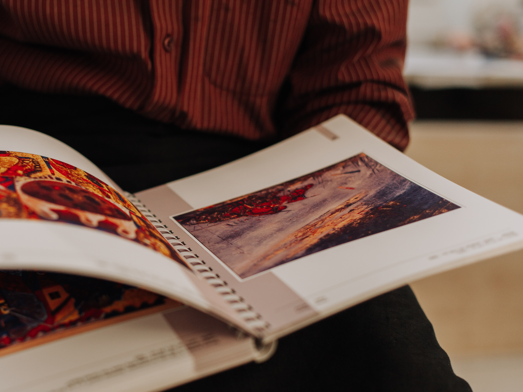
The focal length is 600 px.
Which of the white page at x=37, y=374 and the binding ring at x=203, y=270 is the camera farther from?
The binding ring, by depth.
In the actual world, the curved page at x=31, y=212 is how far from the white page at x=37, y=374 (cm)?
They're about 11 cm apart.
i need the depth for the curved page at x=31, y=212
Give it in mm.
Roughly 402 mm from the viewpoint.
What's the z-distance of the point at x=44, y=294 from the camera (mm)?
The depth is 450 mm.
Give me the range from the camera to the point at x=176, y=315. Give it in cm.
It's 43 cm away.
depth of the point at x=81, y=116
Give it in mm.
Estimated at 671 mm.
